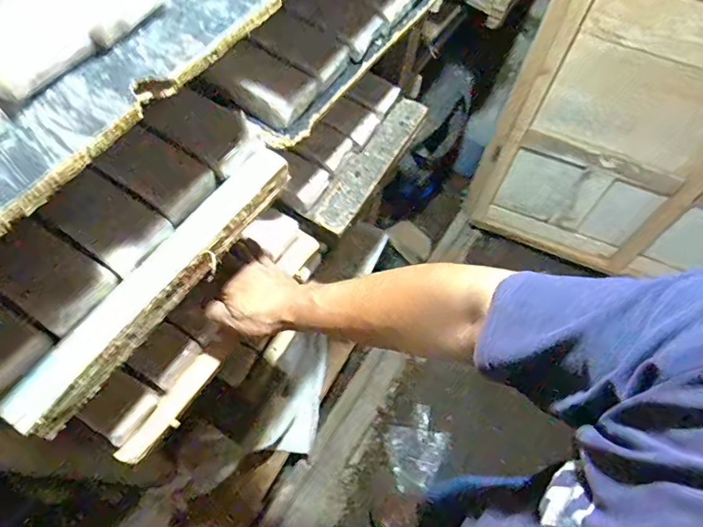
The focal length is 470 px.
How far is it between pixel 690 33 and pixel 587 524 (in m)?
1.161

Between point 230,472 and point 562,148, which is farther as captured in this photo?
point 562,148

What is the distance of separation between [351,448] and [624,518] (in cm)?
119.6

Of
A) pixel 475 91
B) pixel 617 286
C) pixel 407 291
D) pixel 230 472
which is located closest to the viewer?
pixel 617 286

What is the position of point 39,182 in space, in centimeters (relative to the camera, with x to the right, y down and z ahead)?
(-17.9, -4.7, 27.2)

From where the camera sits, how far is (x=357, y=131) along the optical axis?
78.3cm

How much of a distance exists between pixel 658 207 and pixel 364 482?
1.184m

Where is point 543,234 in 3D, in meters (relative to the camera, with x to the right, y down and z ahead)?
(0.693, -0.104, 1.701)

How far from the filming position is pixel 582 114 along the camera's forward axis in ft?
4.306

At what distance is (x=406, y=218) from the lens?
67.72 inches

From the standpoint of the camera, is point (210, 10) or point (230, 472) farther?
point (230, 472)

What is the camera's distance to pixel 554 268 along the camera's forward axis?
5.804 feet

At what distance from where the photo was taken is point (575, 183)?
58.04 inches

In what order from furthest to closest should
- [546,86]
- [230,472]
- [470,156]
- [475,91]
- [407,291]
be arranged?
[470,156]
[475,91]
[546,86]
[230,472]
[407,291]

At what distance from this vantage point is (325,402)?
4.482 feet

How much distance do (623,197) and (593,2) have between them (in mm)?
600

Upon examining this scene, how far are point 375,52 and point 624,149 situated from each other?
3.304 feet

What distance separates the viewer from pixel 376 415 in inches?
55.22

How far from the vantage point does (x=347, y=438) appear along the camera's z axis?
53.13 inches

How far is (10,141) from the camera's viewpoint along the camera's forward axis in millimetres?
281

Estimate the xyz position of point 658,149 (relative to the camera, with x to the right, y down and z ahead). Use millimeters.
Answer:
(840, -310, 1289)

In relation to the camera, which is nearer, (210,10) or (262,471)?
(210,10)

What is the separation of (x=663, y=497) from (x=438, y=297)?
0.243 m
